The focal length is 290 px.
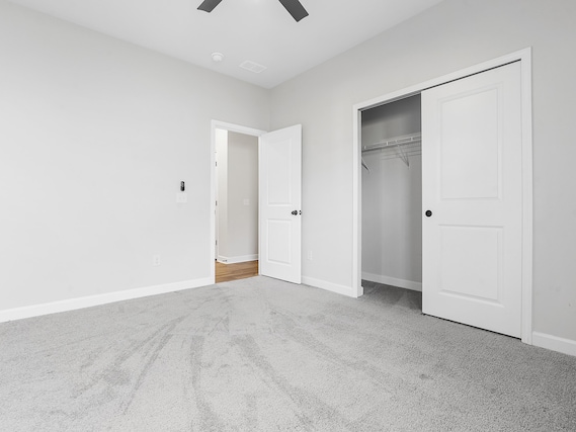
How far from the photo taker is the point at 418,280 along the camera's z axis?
3.55 metres

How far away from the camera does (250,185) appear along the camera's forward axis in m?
5.95

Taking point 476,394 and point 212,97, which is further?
point 212,97

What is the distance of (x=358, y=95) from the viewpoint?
3.28 meters

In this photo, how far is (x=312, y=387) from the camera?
158 centimetres

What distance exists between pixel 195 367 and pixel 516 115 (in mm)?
2851

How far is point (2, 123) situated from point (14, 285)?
4.70 feet

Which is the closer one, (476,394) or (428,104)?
(476,394)

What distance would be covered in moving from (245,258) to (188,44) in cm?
376

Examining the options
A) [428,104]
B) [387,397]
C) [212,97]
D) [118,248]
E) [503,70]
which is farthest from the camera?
[212,97]

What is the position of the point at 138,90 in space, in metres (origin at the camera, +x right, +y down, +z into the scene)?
(-1.69, -1.42, 3.41)

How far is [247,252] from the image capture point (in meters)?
5.92

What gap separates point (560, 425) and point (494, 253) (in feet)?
4.21

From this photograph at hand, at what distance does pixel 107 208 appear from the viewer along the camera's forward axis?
10.5 feet

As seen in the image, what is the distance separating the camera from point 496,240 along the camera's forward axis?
7.43 feet

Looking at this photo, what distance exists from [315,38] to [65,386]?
141 inches

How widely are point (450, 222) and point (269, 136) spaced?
9.03 feet

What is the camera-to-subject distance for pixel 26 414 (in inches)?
56.1

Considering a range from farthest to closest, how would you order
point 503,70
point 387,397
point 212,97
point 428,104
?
point 212,97 → point 428,104 → point 503,70 → point 387,397

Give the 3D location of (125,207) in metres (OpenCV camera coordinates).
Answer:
(-1.78, -0.09, 3.31)

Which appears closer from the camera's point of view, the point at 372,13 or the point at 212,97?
the point at 372,13

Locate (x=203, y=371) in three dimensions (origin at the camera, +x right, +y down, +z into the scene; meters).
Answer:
(-0.49, 0.92, 1.77)

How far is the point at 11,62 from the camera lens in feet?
8.97
